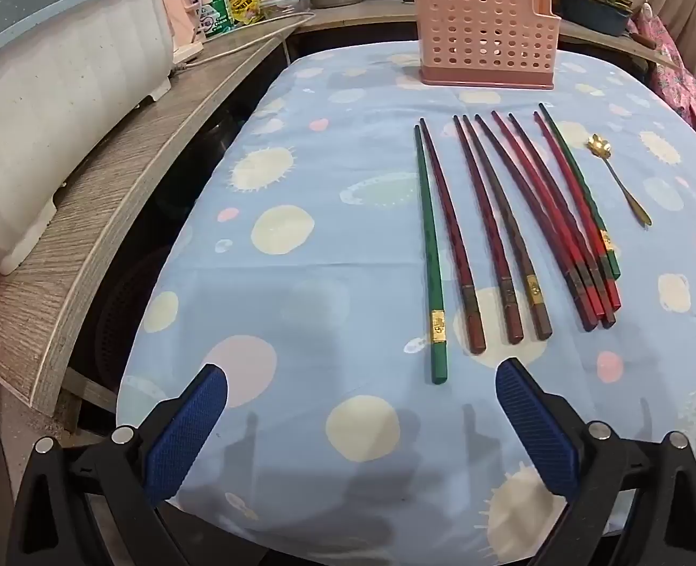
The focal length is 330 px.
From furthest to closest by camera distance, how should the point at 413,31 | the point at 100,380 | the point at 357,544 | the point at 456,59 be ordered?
the point at 413,31
the point at 100,380
the point at 456,59
the point at 357,544

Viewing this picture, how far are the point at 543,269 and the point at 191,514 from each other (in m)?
0.25

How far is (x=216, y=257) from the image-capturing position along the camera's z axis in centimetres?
23.3

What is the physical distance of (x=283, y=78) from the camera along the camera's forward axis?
0.44m

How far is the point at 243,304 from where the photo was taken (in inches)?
8.06

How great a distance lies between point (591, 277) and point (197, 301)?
26.2 centimetres

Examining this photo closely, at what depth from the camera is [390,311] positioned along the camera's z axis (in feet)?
0.61

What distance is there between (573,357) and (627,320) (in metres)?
0.05

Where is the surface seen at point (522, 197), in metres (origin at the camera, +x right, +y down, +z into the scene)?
(0.131, -0.063, 0.218)

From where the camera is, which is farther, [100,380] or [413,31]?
[413,31]

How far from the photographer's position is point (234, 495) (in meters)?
0.14

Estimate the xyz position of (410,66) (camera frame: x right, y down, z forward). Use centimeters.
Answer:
(8.9, -31.3, 39.6)

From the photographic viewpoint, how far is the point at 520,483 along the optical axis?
11.9cm

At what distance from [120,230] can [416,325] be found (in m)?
0.21

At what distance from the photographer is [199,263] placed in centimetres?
23.3

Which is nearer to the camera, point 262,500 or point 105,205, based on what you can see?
point 262,500

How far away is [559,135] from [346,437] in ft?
1.04

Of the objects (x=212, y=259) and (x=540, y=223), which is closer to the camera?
(x=540, y=223)

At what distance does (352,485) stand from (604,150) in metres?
0.35

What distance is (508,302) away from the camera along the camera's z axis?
0.563ft

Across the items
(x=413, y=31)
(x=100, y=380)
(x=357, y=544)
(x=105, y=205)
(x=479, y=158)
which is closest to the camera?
(x=357, y=544)

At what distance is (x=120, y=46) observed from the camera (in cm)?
21.6

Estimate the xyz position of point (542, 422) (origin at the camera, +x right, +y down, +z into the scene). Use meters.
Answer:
(0.054, 0.041, 0.076)
